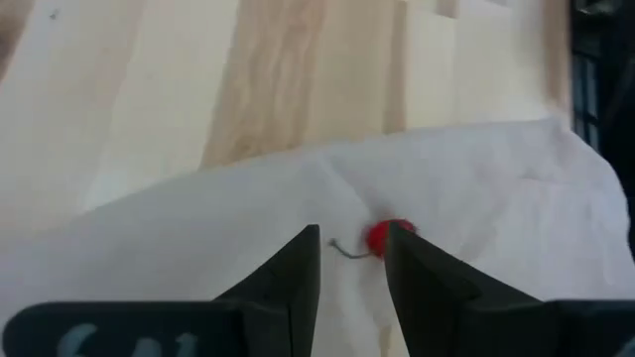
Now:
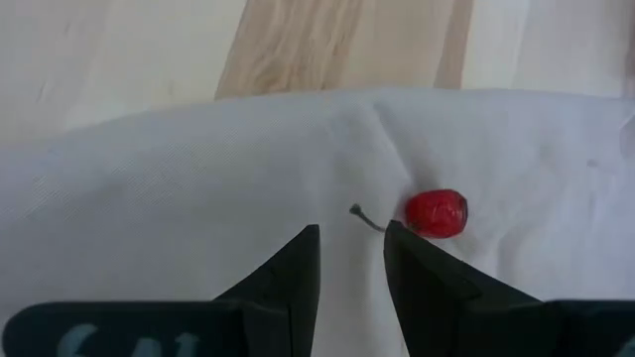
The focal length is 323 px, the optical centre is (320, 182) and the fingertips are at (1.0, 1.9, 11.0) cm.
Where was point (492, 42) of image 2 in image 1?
[427, 87]
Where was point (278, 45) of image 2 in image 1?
[247, 119]
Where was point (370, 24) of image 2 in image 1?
[322, 90]
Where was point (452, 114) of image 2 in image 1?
[397, 153]
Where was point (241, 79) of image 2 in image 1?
[219, 151]
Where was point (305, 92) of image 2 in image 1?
[272, 154]
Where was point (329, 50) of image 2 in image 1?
[291, 116]
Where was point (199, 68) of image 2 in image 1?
[186, 147]
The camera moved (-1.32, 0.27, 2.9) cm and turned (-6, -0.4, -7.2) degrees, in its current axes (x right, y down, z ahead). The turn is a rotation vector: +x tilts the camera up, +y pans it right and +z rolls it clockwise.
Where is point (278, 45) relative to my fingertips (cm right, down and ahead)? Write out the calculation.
Match in image 1: (247, 119)
Lens distortion: small
With the camera's turn undone = (247, 119) rotated by (6, 0.4, 7.2) degrees = (258, 74)
Shift in y = 74 - 45 = 29 px
Pixels from centre = 74 - 182 = -108 px
Depth = (focal length * move down - pixels from centre * move ahead) / shift = (323 * 0.27 - (-108) * 2.9) / 29 = (87.21 - (-313.2)) / 29 = 400.41 / 29 = 13.8 cm
Right of the camera = (x - centre x) * depth / focal length = (278 - 320) * 13.8 / 323 = -1.8 cm
Down from the camera = (y - centre y) * depth / focal length = (45 - 182) * 13.8 / 323 = -5.9 cm
Offset = (right, down, depth) - fingertips = (-1.8, -5.9, 13.8) - (1.0, 1.9, 11.0) = (-2.8, -7.8, 2.8) cm
If I closed now, would that point be between the fingertips? no
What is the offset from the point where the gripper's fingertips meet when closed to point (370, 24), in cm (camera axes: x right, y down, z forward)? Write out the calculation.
Match in image 1: (322, 90)
Lens distortion: small
With the camera's turn undone = (322, 90) rotated by (6, 0.4, 7.2) degrees = (338, 53)
Shift in x = 338 - 370 = -32 px
Pixels from centre = 338 - 320 = 18 px
Depth = (focal length * move right - pixels from centre * move ahead) / shift = (323 * (-1.32) - 18 * 2.9) / (-32) = (-426.36 - 52.2) / (-32) = -478.56 / (-32) = 15.0 cm
Right of the camera = (x - centre x) * depth / focal length = (370 - 320) * 15.0 / 323 = 2.3 cm
Down from the camera = (y - centre y) * depth / focal length = (24 - 182) * 15.0 / 323 = -7.3 cm
Offset = (right, down, depth) - fingertips = (2.3, -7.3, 15.0) - (1.0, 1.9, 11.0) = (1.3, -9.2, 4.0) cm
If I closed now, would that point be between the fingertips? no
